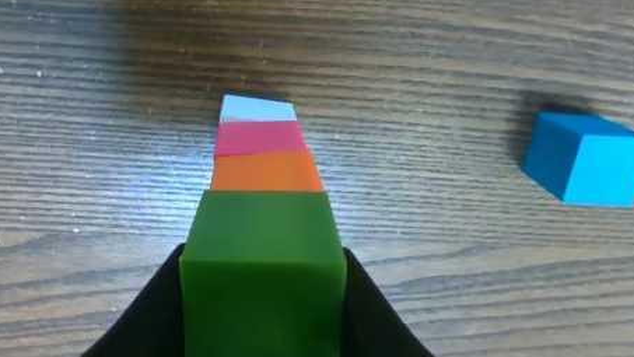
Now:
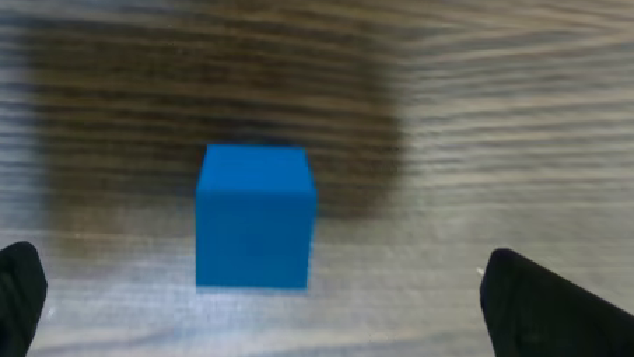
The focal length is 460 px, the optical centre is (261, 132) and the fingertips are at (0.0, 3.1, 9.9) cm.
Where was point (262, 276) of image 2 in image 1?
[609, 195]
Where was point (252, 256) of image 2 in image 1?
[608, 181]
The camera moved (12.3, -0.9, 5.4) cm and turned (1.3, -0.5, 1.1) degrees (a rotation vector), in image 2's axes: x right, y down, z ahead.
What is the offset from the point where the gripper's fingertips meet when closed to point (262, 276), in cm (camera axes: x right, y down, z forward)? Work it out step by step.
Same point in image 1: (609, 195)
Lens distortion: small
Without the rotation = (609, 195) rotated by (-1.3, 0.5, -1.1) degrees = (618, 199)
Disparity in x = 618 - 262 = 356 px
Pixels from centre = 618 - 261 = 357 px
Depth = (focal length * move right - pixels from centre * move ahead) / disparity = (460 * 12.3 - 357 * 5.4) / 356 = (5658 - 1927.8) / 356 = 3730.2 / 356 = 10.5 cm
Right of the camera = (x - centre x) * depth / focal length = (262 - 261) * 10.5 / 460 = 0.0 cm
Down from the camera = (y - centre y) * depth / focal length = (276 - 132) * 10.5 / 460 = 3.3 cm
Offset = (right, down, depth) - fingertips = (0.0, 3.3, 10.5) - (0.0, 3.1, 9.9) = (0.0, 0.2, 0.6) cm
If I closed now, would that point be between the fingertips? yes
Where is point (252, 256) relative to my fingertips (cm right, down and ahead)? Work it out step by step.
Same point in image 1: (608, 181)
Lens distortion: small
Without the rotation = (608, 181) rotated by (-1.3, 0.5, -1.1) degrees = (616, 185)
Disparity in x = 616 - 252 = 364 px
Pixels from centre = 616 - 261 = 355 px
Depth = (focal length * move right - pixels from centre * move ahead) / disparity = (460 * 12.3 - 355 * 5.4) / 364 = (5658 - 1917) / 364 = 3741 / 364 = 10.3 cm
Right of the camera = (x - centre x) * depth / focal length = (252 - 261) * 10.3 / 460 = -0.2 cm
Down from the camera = (y - centre y) * depth / focal length = (256 - 132) * 10.3 / 460 = 2.8 cm
Offset = (right, down, depth) - fingertips = (-0.2, 2.8, 10.3) - (0.0, 3.1, 9.9) = (-0.2, -0.3, 0.4) cm
If I closed now, would that point be between the fingertips? yes
